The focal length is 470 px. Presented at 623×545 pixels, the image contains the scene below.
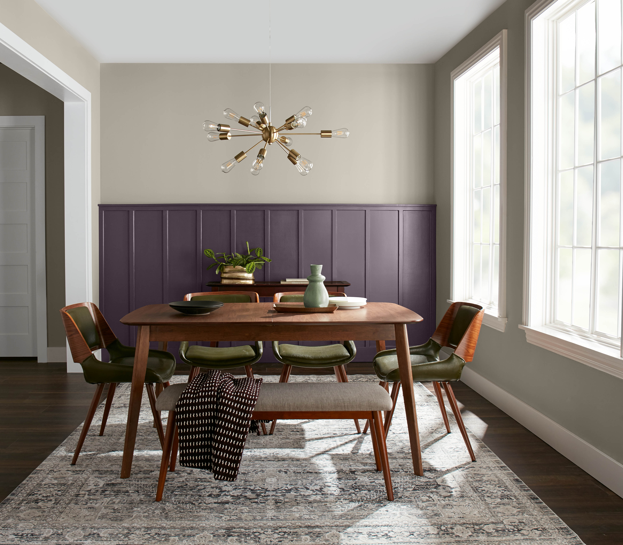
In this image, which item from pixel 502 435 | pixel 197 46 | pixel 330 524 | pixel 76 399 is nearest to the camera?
pixel 330 524

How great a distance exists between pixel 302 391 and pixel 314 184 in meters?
3.09

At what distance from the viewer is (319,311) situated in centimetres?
281

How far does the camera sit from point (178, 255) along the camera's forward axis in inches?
195

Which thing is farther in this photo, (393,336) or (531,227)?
(531,227)

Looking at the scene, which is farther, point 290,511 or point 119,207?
point 119,207

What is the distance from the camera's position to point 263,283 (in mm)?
4637

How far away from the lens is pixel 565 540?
1.91m

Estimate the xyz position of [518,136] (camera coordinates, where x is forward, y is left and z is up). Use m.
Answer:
(3.37, -1.50, 0.98)

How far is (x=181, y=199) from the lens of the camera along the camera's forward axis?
4984 millimetres

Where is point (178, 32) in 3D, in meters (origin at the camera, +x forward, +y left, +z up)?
(4.16, 1.18, 2.14)

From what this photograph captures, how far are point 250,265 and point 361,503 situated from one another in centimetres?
288

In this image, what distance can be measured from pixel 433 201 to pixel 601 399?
2965mm

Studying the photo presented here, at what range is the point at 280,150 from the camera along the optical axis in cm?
497

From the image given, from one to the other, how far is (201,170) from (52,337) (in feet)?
7.69

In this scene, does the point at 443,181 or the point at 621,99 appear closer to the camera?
the point at 621,99

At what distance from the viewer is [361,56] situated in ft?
15.6

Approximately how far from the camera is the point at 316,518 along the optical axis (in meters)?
2.05

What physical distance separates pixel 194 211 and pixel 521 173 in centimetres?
317

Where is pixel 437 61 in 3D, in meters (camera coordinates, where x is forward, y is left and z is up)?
(4.92, -1.32, 2.22)

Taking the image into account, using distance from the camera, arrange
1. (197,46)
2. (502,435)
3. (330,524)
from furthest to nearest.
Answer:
(197,46)
(502,435)
(330,524)

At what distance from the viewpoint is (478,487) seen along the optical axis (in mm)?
2324

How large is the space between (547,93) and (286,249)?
2786 millimetres
